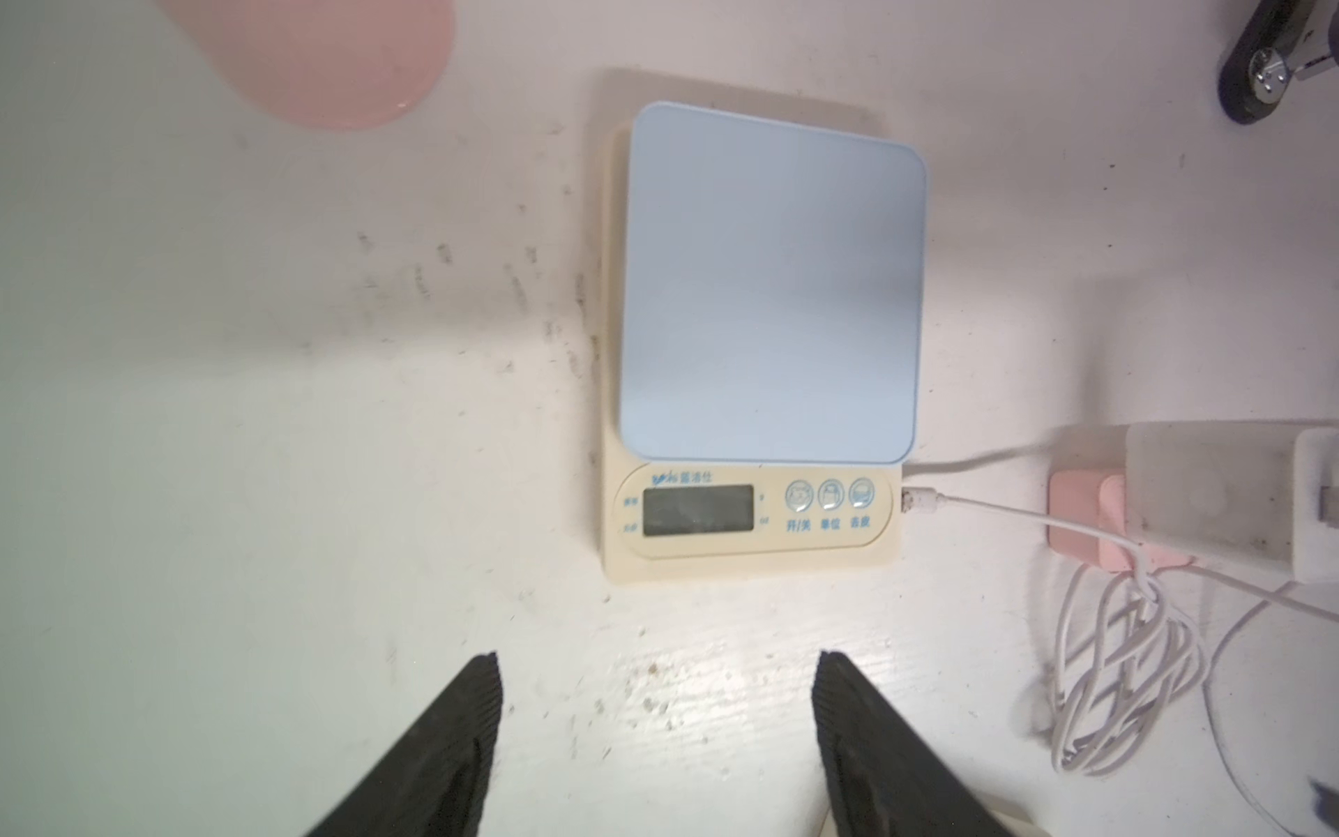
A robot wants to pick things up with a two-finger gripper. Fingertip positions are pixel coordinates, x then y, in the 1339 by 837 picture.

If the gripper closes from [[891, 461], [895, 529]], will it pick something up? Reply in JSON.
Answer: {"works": false, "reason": "blocked"}

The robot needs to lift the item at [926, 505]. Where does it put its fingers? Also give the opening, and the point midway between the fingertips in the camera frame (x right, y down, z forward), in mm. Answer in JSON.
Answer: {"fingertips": [[933, 525], [937, 466]], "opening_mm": 28, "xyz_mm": [136, 39, 233]}

